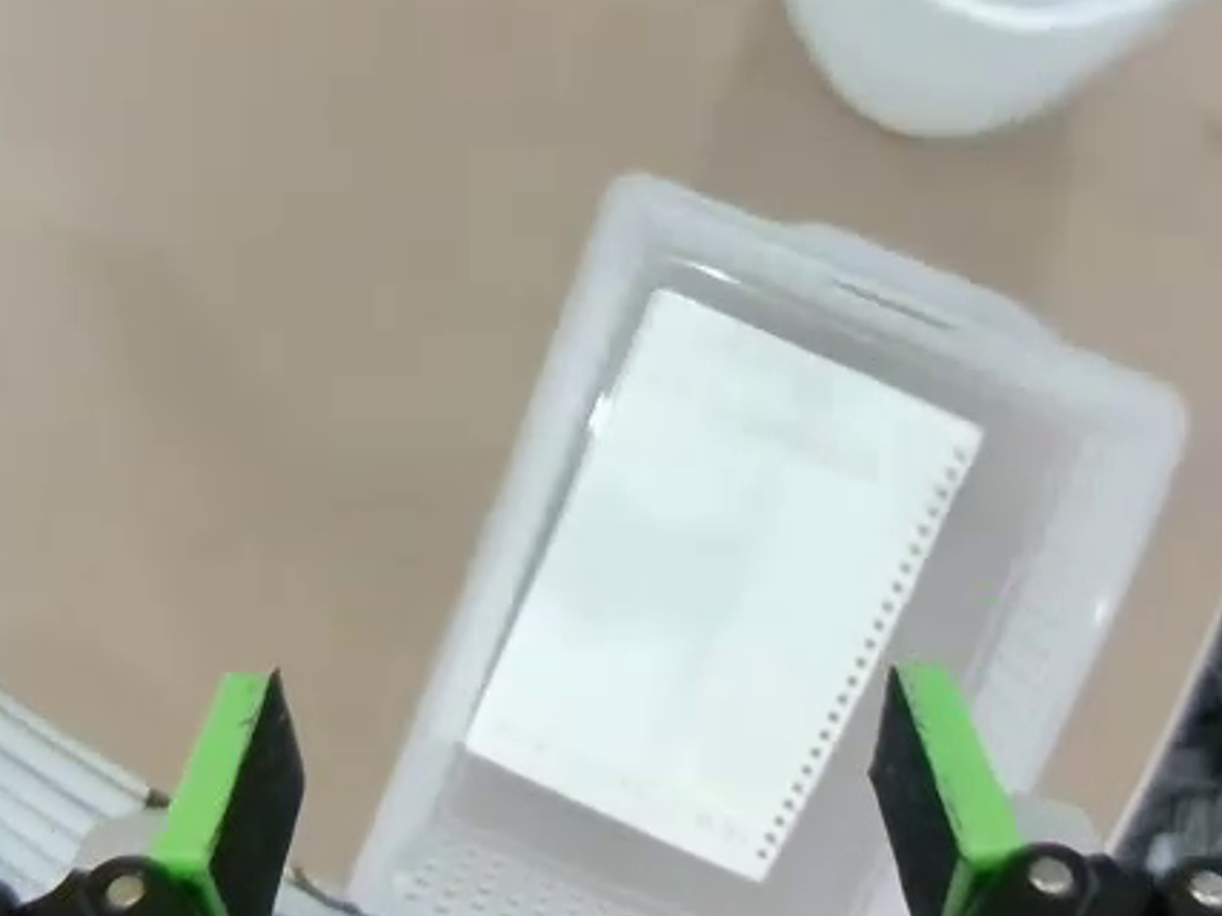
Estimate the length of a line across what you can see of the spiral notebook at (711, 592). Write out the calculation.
True size: about 21.2 cm
Edges: (609, 818), (818, 357)
Size in the image = sqrt((818 - 609)^2 + (818 - 357)^2) = 506 px
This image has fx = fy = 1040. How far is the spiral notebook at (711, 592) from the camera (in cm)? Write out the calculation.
Depth = focal length * true size / size in the image = 1040 * 21.2 / 506 = 43.6 cm
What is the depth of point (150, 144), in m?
0.438
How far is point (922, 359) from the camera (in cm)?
38.8
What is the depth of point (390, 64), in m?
0.425
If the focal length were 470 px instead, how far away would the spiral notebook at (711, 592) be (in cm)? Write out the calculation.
Depth = focal length * true size / size in the image = 470 * 21.2 / 506 = 19.7 cm
